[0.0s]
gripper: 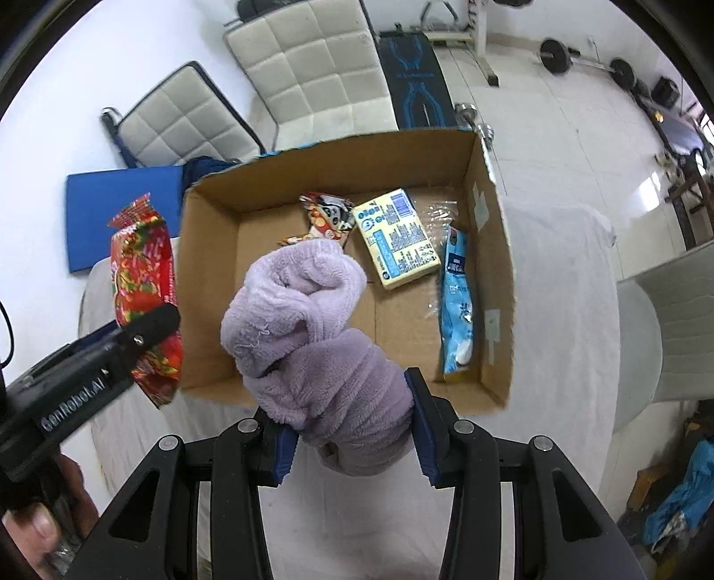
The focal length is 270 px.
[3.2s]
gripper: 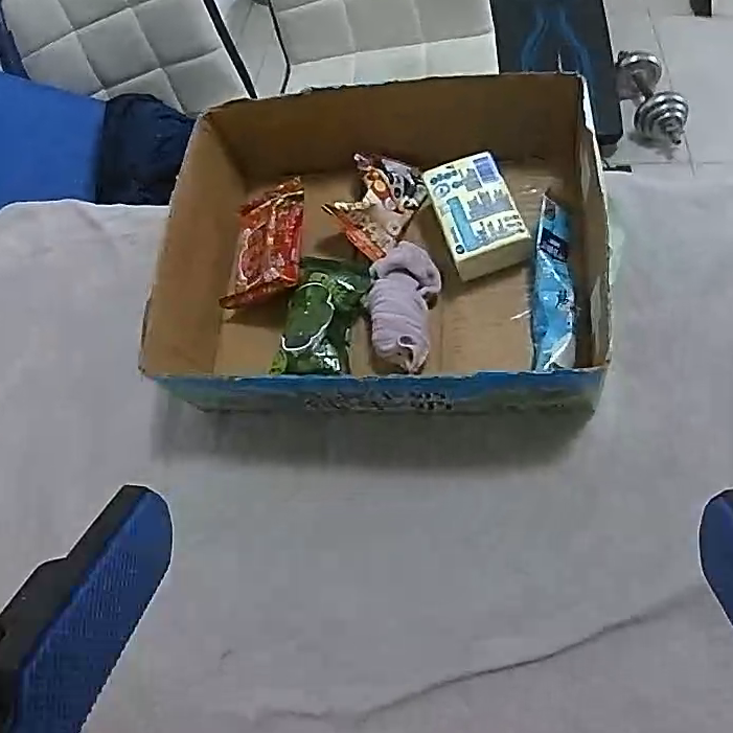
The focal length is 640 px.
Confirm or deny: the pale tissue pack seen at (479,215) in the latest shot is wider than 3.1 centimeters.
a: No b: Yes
b
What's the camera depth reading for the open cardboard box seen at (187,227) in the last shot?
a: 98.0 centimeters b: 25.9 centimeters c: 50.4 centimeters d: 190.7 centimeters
c
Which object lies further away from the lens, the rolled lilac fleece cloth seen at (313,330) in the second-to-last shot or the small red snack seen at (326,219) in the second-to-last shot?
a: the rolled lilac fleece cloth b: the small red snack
b
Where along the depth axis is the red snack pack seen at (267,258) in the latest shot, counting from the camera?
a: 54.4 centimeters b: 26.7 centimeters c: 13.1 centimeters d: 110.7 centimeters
a
